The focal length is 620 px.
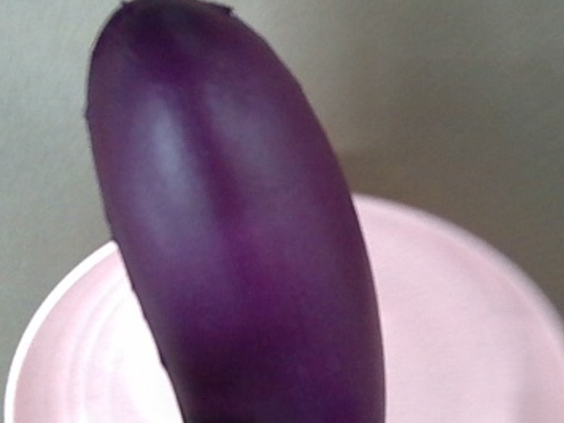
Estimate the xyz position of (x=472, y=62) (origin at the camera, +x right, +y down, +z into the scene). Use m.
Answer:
(0.059, -0.046, 0.186)

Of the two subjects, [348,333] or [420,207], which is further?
[420,207]

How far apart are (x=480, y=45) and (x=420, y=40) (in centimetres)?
1.9

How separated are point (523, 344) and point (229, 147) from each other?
156 millimetres

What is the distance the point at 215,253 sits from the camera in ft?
0.296

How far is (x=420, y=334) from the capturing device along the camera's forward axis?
0.707 feet

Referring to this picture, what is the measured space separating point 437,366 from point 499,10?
12.4 centimetres

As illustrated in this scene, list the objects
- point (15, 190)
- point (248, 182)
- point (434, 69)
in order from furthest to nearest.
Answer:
point (15, 190), point (434, 69), point (248, 182)

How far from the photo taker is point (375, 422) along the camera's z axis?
4.55 inches

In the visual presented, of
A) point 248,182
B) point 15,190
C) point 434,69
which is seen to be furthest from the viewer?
point 15,190

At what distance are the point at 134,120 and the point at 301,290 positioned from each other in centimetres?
3.5

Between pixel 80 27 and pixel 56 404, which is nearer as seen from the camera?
pixel 80 27

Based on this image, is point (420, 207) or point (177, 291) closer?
point (177, 291)

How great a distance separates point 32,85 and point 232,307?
5.43 inches

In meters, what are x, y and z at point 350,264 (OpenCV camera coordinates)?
(0.011, 0.009, 0.102)

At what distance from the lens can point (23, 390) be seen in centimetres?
21.1

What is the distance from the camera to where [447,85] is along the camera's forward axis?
0.621 ft

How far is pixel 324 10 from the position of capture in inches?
7.26

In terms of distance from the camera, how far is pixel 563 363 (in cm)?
19.3

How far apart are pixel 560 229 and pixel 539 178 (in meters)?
0.021

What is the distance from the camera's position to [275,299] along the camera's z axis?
9.4 cm

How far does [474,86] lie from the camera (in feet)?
0.618

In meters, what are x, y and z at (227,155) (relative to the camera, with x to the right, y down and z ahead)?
(-0.007, -0.008, 0.086)
